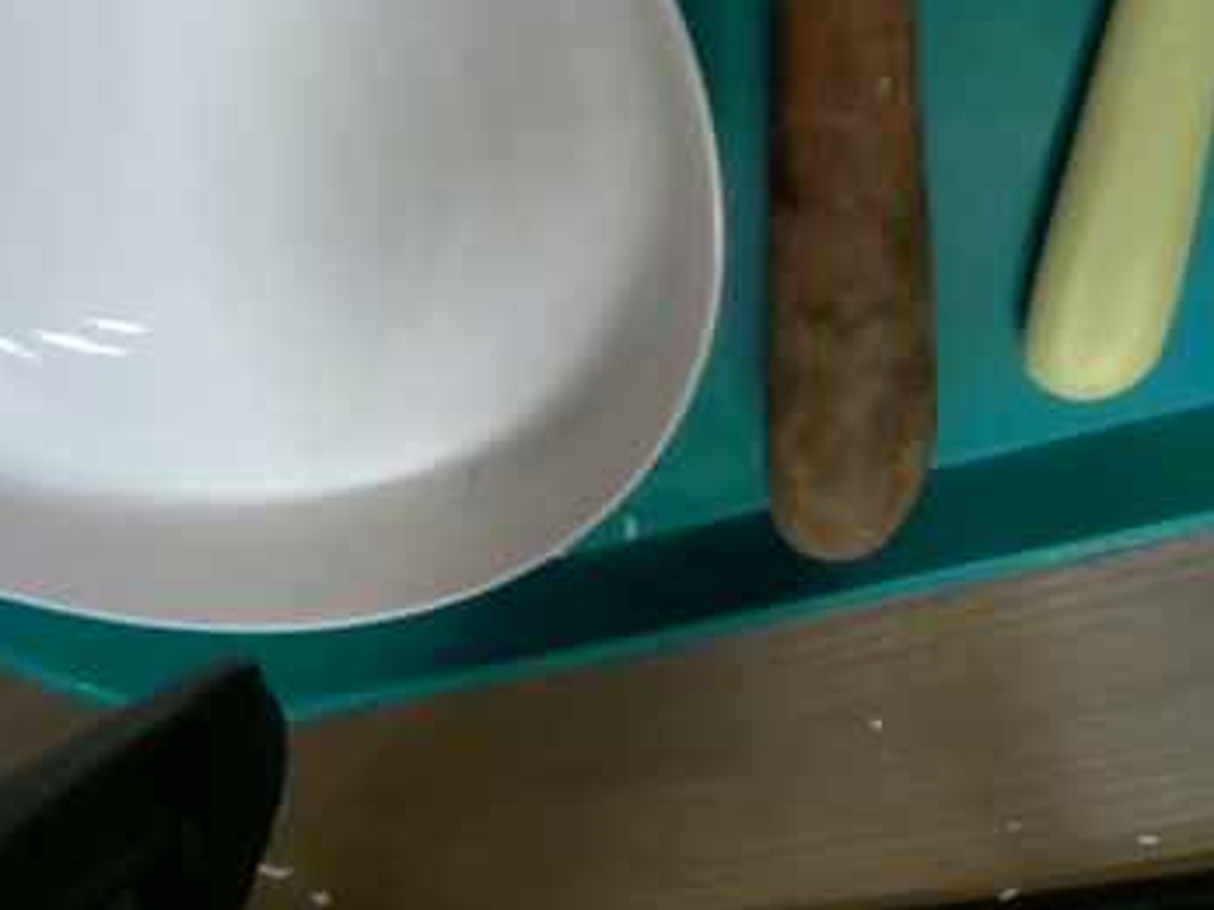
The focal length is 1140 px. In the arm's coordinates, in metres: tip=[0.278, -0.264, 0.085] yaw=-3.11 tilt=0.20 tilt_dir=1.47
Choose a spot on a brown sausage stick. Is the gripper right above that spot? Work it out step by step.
Brown sausage stick: at (851, 246)
Going straight down, the gripper lands at: (782, 253)
Error right in the picture ~ 0.009 m
Error up in the picture ~ 0.003 m
Picture right, in the arm's axes = (cos(yaw), sin(yaw)) = (cos(-3.11), sin(-3.11)) = (-1.000, -0.032)
Picture up, in the arm's axes = (-sin(yaw), cos(yaw)) = (0.032, -1.000)
Move = error right * picture right + error up * picture up = 0.009 * (-1.000, -0.032) + 0.003 * (0.032, -1.000) = (-0.009, -0.003) m
New position = tip + move = (0.278, -0.264) + (-0.009, -0.003) = (0.269, -0.267) m
Length of the move = sqrt((-0.009)**2 + (-0.003)**2) = 0.009 m
Lined up (within 0.02 m)? 0.009 < 0.02, so yes
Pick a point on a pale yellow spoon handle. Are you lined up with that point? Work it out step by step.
Pale yellow spoon handle: at (1124, 222)
Going straight down, the gripper lands at: (782, 253)
Error right in the picture ~ 0.049 m
Error up in the picture ~ -0.002 m
Picture right, in the arm's axes = (cos(yaw), sin(yaw)) = (cos(-3.11), sin(-3.11)) = (-1.000, -0.032)
Picture up, in the arm's axes = (-sin(yaw), cos(yaw)) = (0.032, -1.000)
Move = error right * picture right + error up * picture up = 0.049 * (-1.000, -0.032) + (-0.002) * (0.032, -1.000) = (-0.049, 0.000) m
New position = tip + move = (0.278, -0.264) + (-0.049, 0.000) = (0.229, -0.264) m
Length of the move = sqrt((-0.049)**2 + 0.000**2) = 0.049 m
Lined up (within 0.02 m)? 0.049 >= 0.02, so no
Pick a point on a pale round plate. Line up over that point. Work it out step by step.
Pale round plate: at (190, 204)
Going straight down, the gripper lands at: (782, 253)
Error right in the picture ~ -0.088 m
Error up in the picture ~ -0.005 m, ignoring height (the point only appears above the landing spot because of the viewpoint)
Picture right, in the arm's axes = (cos(yaw), sin(yaw)) = (cos(-3.11), sin(-3.11)) = (-1.000, -0.032)
Picture up, in the arm's axes = (-sin(yaw), cos(yaw)) = (0.032, -1.000)
Move = error right * picture right + error up * picture up = -0.088 * (-1.000, -0.032) + (-0.005) * (0.032, -1.000) = (0.088, 0.008) m
New position = tip + move = (0.278, -0.264) + (0.088, 0.008) = (0.366, -0.256) m
Length of the move = sqrt(0.088**2 + 0.008**2) = 0.088 m
Lined up before the move (within 0.02 m)? 0.088 >= 0.02, so no
